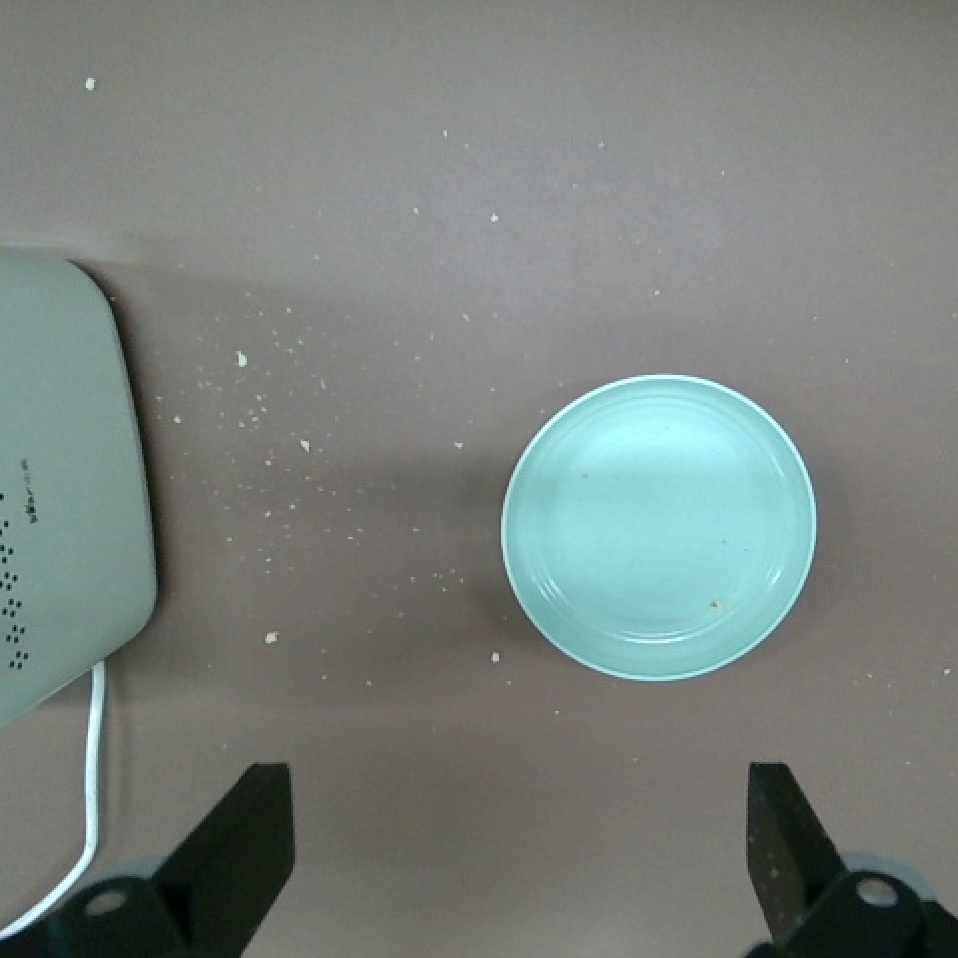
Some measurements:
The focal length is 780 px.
Query: What's the minimum gripper opening that fits around the mint-green plate at (x=659, y=509)?
A. 357 mm
B. 198 mm
C. 61 mm
D. 110 mm
Result: B
Query: Tell me the distance from the viewpoint to the mint-green plate at (x=659, y=509).
A. 502 mm
B. 747 mm
Result: A
